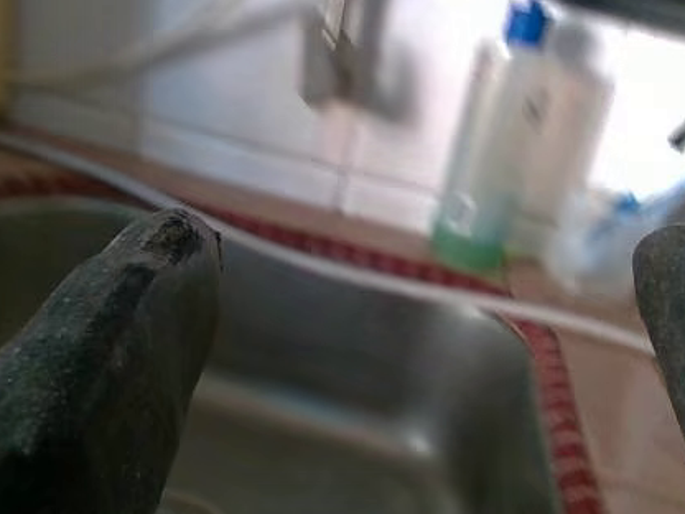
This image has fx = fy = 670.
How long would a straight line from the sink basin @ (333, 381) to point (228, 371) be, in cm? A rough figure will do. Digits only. 9
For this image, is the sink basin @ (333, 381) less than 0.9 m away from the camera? yes
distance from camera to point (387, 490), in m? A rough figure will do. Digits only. 0.51
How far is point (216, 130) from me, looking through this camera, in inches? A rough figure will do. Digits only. 23
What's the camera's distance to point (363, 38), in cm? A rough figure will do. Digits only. 52
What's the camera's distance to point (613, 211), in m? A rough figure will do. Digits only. 0.46
